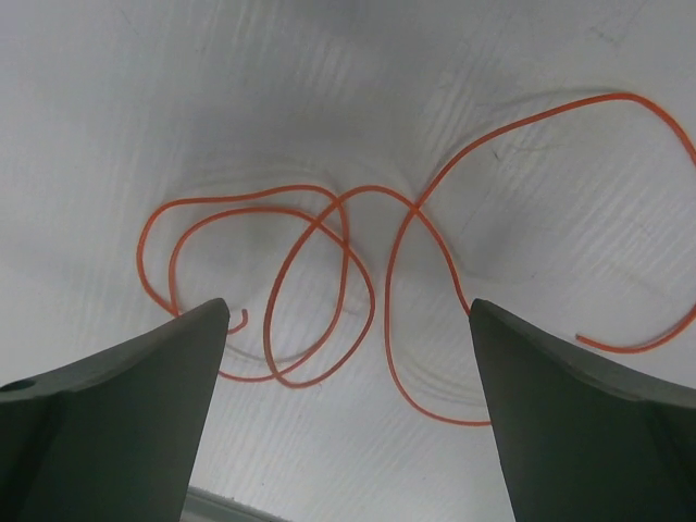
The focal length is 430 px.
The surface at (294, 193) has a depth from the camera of 15 cm.
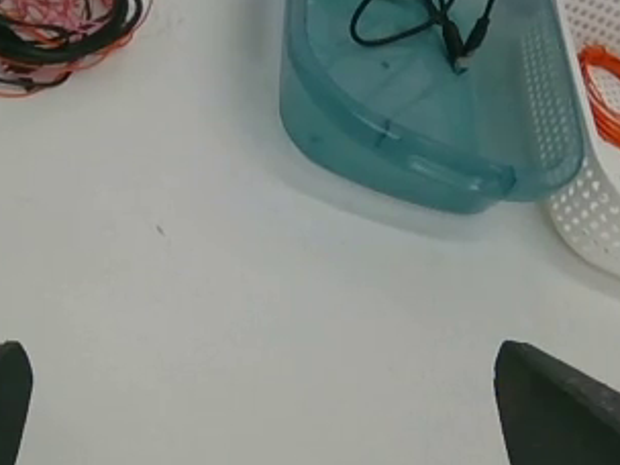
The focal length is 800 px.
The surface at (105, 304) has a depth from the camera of 47 cm.
